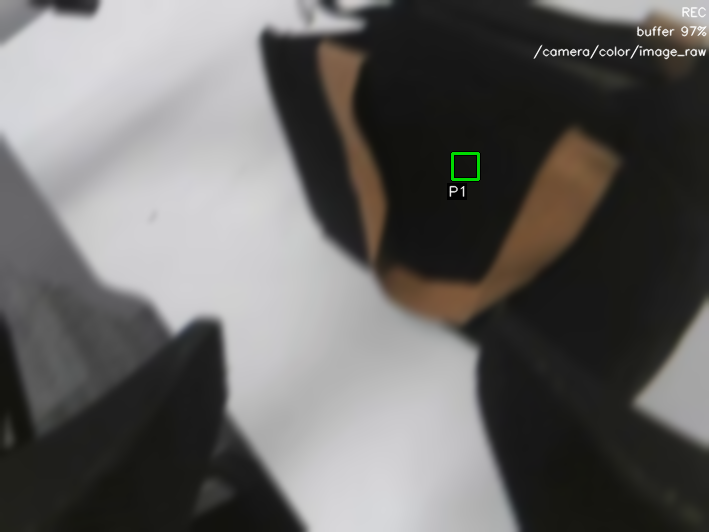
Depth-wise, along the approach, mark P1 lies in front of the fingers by 17 centimeters.
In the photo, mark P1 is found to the right of the gripper.
